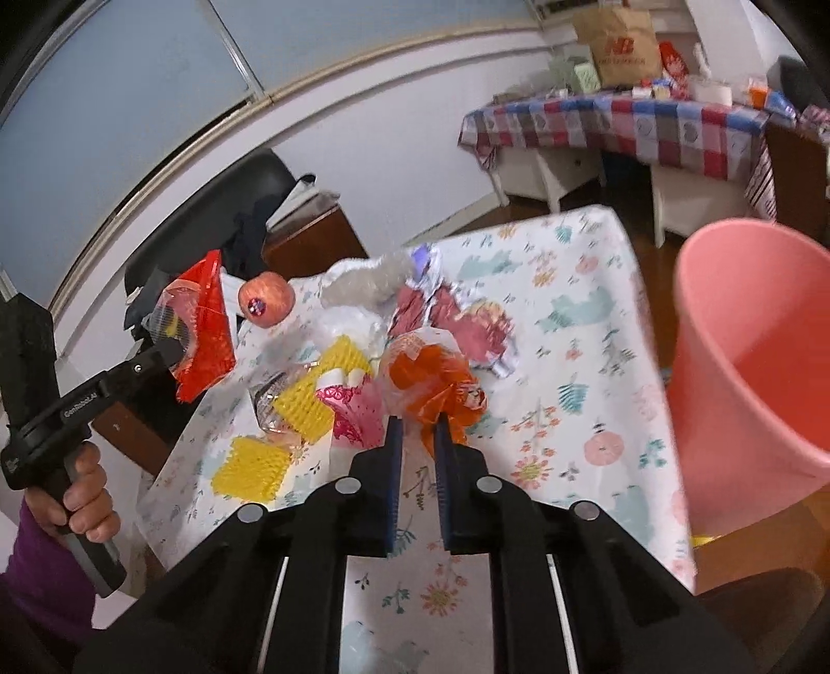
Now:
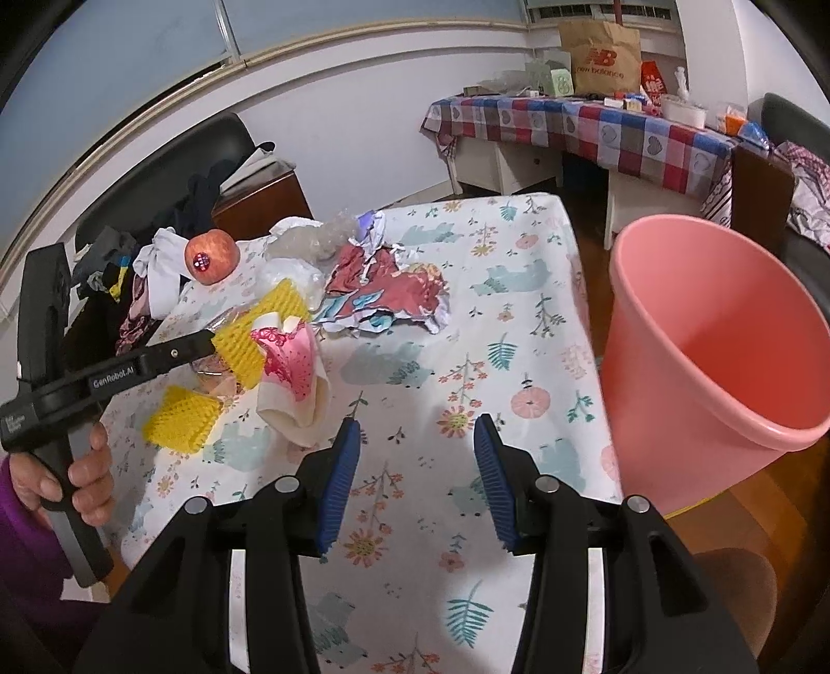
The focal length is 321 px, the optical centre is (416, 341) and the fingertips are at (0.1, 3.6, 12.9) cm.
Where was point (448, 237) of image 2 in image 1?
[507, 266]
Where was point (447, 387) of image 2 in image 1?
[520, 436]
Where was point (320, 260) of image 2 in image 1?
[380, 304]
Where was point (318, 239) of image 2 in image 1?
[375, 282]
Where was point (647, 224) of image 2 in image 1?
[709, 234]
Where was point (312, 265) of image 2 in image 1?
[371, 311]
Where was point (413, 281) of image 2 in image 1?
[477, 325]
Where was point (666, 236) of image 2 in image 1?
[727, 244]
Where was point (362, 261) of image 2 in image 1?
[422, 302]
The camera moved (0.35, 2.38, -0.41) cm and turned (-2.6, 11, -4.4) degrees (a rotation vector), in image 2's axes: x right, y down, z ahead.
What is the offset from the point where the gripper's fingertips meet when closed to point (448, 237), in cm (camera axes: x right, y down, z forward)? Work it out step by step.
In image 1: (507, 266)
Lens distortion: too large to triangulate
Estimated depth ≈ 31.3 cm
Right of the camera ≈ 3.2 cm
Down from the camera ≈ -10.6 cm
From the fingertips = (right, down, depth) − fingertips = (3.2, -10.6, 31.3) − (0.1, 3.6, 12.9) = (3.1, -14.2, 18.4) cm
Between the fingers? no
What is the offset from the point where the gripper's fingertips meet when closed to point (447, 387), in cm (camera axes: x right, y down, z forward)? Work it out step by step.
In image 1: (520, 436)
Lens distortion: too large to triangulate
Estimated depth ≈ 19.3 cm
Right of the camera = (x − centre x) × depth ÷ focal length = (447 − 416) × 19.3 ÷ 321 = 1.9 cm
Down from the camera = (y − centre y) × depth ÷ focal length = (387 − 341) × 19.3 ÷ 321 = 2.8 cm
From the fingertips = (right, down, depth) − fingertips = (1.9, 2.8, 19.3) − (0.1, 3.6, 12.9) = (1.8, -0.8, 6.4) cm
Between the fingers? no
